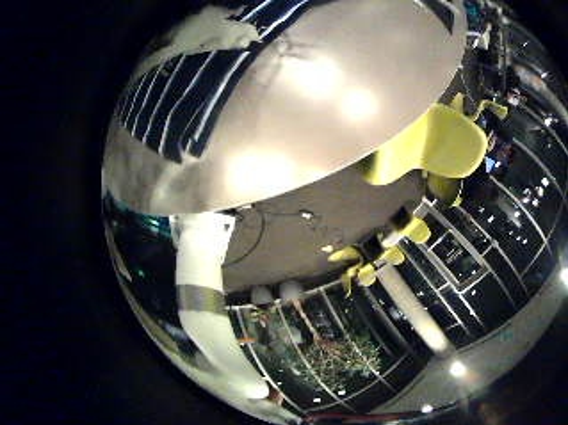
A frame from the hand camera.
Q1. Judge whether the surface at (267, 240) lies more than 1 m away from the camera. (Y/N)
A1. Y

Q2. Is the surface at (310, 139) more remote from the camera than the surface at (319, 70)? (Y/N)
A2. Y

Q3. For this photo, is the surface at (392, 233) or the surface at (280, 255) closer to the camera?
A3. The surface at (280, 255)

Q4. How much distance separates the camera from the surface at (369, 246)? I need it in m. A rough figure will do.
A4. Around 2.5 m

Q5. Judge whether the surface at (396, 184) lies more than 0.9 m away from the camera. (Y/N)
A5. Y

